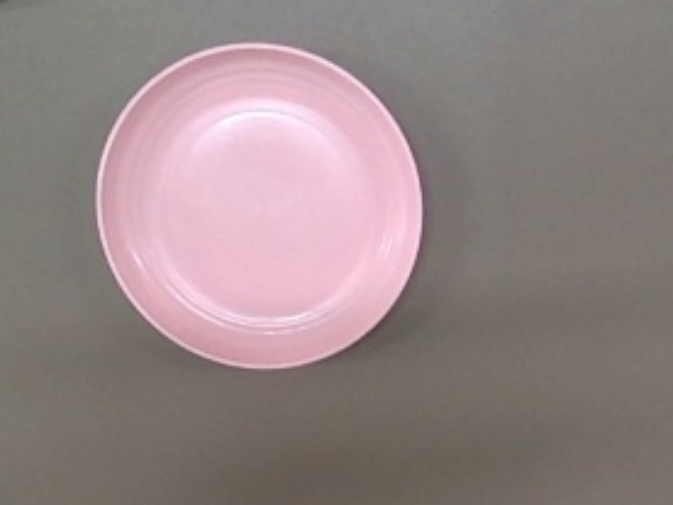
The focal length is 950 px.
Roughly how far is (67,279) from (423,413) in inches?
9.82

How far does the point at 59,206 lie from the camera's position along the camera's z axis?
0.62 m

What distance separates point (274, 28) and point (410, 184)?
0.410 ft

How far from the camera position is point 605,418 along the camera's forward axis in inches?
24.86

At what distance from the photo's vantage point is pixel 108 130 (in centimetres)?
61.4

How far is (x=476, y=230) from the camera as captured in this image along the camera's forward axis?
2.019ft

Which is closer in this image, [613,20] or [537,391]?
[613,20]

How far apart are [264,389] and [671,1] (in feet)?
1.17

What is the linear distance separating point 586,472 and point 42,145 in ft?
1.37

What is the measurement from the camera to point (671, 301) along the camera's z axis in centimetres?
61.7

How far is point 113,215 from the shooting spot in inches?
23.69

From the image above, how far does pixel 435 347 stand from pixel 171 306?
0.569 ft

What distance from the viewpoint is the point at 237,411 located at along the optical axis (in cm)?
64.1

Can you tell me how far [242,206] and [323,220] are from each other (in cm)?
5.2

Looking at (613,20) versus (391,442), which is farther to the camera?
(391,442)

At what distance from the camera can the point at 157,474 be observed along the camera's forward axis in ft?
2.13

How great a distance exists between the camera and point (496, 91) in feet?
1.97

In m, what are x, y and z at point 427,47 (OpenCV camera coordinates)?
(0.057, -0.124, 0.598)

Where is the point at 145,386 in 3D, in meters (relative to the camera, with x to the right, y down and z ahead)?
(-0.127, 0.091, 0.640)

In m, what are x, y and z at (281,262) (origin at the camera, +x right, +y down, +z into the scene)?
(-0.034, 0.008, 0.620)
